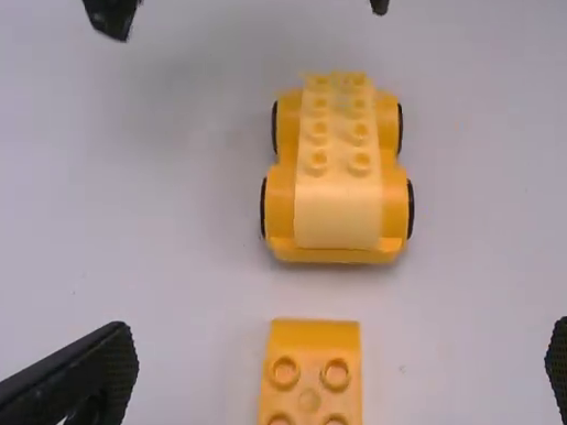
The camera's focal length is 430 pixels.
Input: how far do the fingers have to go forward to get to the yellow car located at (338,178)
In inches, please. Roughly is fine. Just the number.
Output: 3
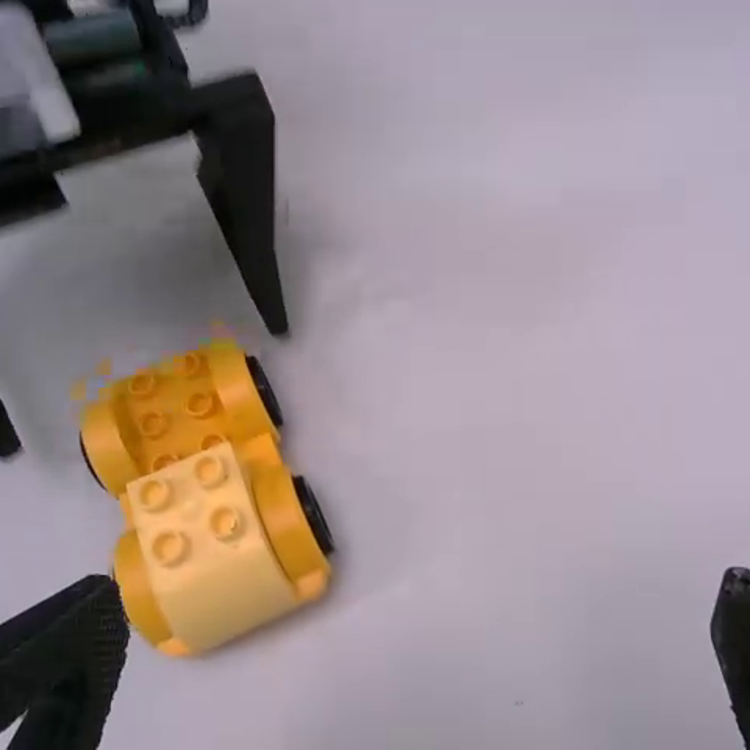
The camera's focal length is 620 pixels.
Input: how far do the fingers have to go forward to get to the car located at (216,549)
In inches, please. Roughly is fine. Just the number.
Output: 2
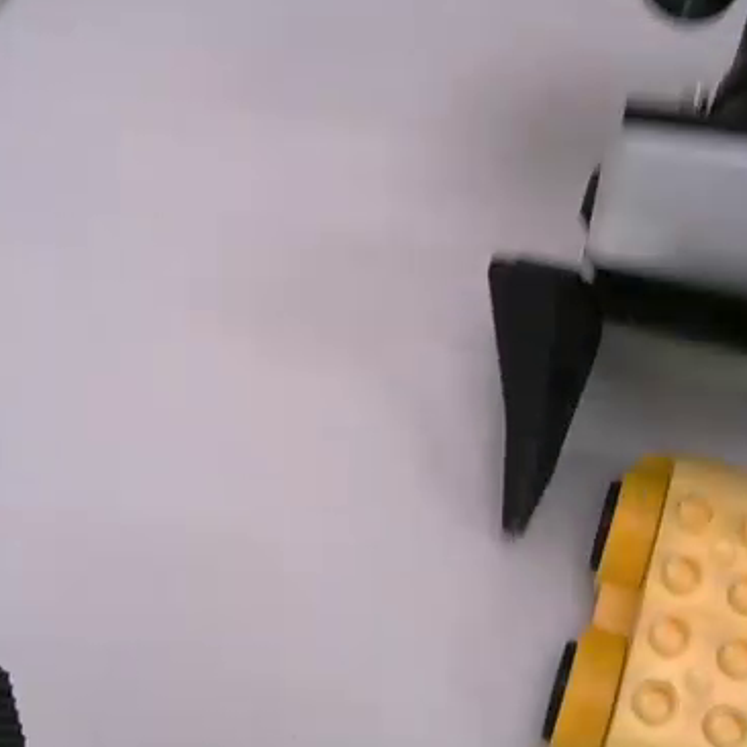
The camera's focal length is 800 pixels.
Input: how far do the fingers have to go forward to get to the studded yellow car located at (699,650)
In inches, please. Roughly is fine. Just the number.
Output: 3
